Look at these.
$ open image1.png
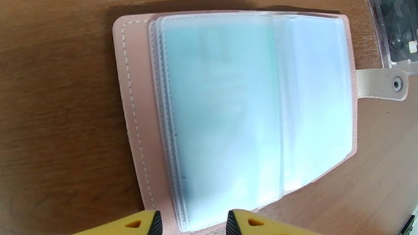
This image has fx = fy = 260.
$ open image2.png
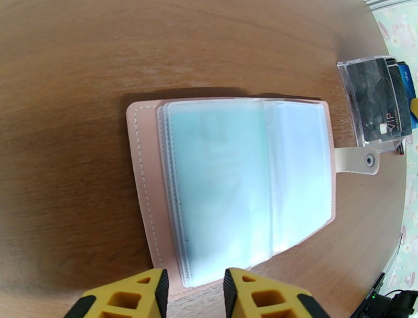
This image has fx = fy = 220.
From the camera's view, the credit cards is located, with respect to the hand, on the right.
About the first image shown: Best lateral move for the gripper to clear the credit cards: left.
